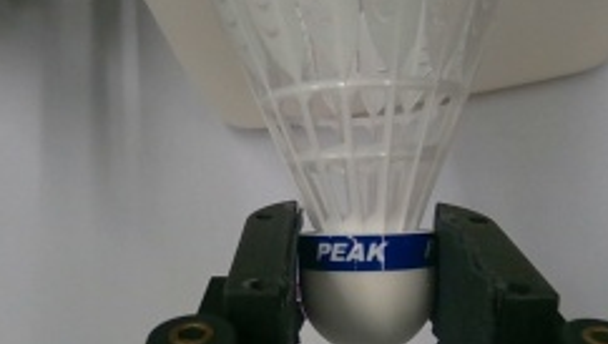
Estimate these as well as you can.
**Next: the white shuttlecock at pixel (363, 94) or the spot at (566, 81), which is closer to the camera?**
It's the white shuttlecock at pixel (363, 94).

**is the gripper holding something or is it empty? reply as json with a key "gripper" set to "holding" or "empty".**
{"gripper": "holding"}

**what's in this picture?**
a white plastic shuttlecock with a blue peak band is held between two dark gripper fingers, with a pale surface and a cream-coloured object behind it.

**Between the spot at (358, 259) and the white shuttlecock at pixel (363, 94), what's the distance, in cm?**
Roughly 2.7 centimetres.

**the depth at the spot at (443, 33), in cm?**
It's roughly 8.3 centimetres from the lens.

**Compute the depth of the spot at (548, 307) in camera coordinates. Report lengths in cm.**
6.9 centimetres, roughly.

